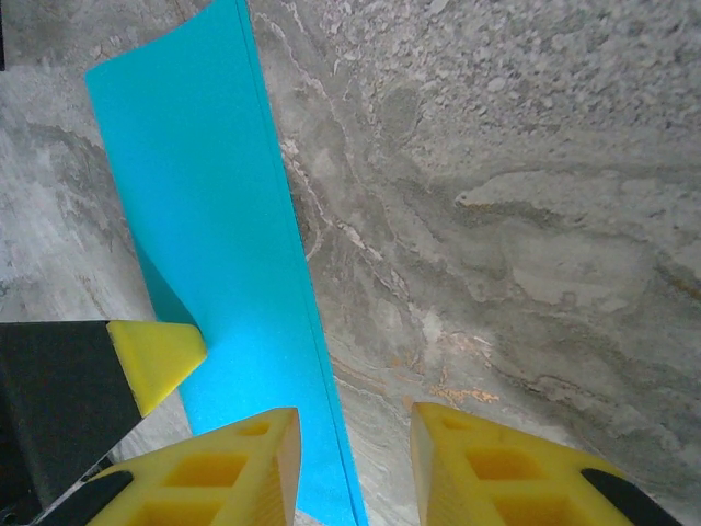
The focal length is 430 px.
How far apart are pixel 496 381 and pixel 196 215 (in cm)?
12.2

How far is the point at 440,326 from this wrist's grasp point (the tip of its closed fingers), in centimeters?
3.2

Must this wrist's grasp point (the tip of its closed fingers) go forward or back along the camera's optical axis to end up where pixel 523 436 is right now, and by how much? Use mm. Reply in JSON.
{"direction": "back", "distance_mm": 20}

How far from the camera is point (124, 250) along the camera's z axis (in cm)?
24.8

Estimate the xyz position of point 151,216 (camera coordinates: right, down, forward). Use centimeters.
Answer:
(-8.6, -2.0, 18.4)

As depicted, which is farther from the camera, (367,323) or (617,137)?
(367,323)

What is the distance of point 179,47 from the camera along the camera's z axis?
14.8 cm

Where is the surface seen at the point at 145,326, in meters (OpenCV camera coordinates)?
(-0.076, 0.023, 0.155)

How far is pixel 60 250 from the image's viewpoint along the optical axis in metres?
0.35

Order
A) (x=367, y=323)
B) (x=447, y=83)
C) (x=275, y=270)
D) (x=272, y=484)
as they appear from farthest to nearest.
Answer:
(x=275, y=270), (x=367, y=323), (x=447, y=83), (x=272, y=484)

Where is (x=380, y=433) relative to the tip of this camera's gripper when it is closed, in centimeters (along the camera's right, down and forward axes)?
(0.8, 1.8, 4.1)

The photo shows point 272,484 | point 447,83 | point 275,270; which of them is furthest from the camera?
point 275,270

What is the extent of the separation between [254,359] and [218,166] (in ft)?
0.24

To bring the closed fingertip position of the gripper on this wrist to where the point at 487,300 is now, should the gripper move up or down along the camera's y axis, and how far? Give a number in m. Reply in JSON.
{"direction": "up", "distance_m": 0.027}

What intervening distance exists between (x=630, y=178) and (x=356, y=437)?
0.367ft

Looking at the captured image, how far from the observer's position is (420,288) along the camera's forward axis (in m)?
0.11

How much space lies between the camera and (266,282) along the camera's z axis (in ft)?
0.49

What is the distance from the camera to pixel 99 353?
0.14 meters

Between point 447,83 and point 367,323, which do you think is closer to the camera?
point 447,83

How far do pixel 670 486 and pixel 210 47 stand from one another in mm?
164

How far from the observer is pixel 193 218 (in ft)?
0.54

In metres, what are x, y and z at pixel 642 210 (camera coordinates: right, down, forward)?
(0.049, -0.009, 0.071)

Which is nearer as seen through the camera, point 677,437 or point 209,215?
point 677,437

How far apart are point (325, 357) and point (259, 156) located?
69mm

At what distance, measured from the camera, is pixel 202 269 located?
17.0 centimetres

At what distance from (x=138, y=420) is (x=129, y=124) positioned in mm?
119

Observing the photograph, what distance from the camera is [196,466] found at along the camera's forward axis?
2.80 inches
